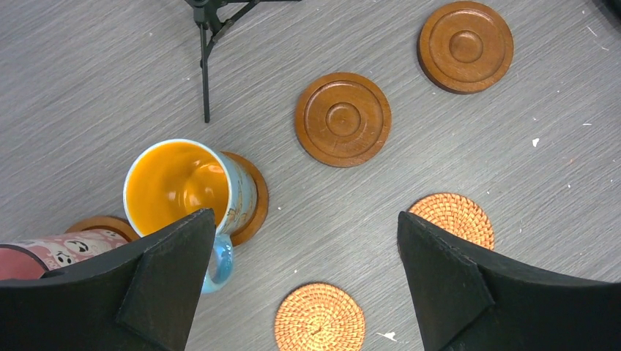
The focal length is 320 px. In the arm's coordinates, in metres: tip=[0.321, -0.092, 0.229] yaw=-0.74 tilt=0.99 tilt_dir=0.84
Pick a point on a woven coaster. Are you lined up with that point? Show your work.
Woven coaster: pixel (320, 317)
Spot straight below the gripper: (309, 214)
Offset right in the image ≈ 0.013 m
Offset up in the image ≈ -0.114 m
Image right, in the arm's axes = (cos(yaw), sin(yaw)) = (cos(-0.74), sin(-0.74)) = (0.738, -0.674)
Image up, in the arm's axes = (-sin(yaw), cos(yaw)) = (0.674, 0.738)
Move = offset right * image right + offset up * image up = 0.013 * (0.738, -0.674) + (-0.114) * (0.674, 0.738) = (-0.067, -0.093) m
New position = tip + move = (0.321, -0.092) + (-0.067, -0.093) = (0.254, -0.185) m
Length of the move = sqrt((-0.067)^2 + (-0.093)^2) = 0.115 m
Lined up (within 0.02 m)? 0.115 >= 0.02, so no
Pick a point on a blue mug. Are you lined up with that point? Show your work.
Blue mug: pixel (184, 178)
Spot straight below the gripper: (309, 214)
Offset right in the image ≈ -0.134 m
Offset up in the image ≈ 0.037 m
Image right, in the arm's axes = (cos(yaw), sin(yaw)) = (cos(-0.74), sin(-0.74)) = (0.738, -0.674)
Image up, in the arm's axes = (-sin(yaw), cos(yaw)) = (0.674, 0.738)
Move = offset right * image right + offset up * image up = -0.134 * (0.738, -0.674) + 0.037 * (0.674, 0.738) = (-0.074, 0.118) m
New position = tip + move = (0.321, -0.092) + (-0.074, 0.118) = (0.247, 0.026) m
Length of the move = sqrt((-0.074)^2 + 0.118^2) = 0.139 m
Lined up (within 0.02 m)? 0.139 >= 0.02, so no
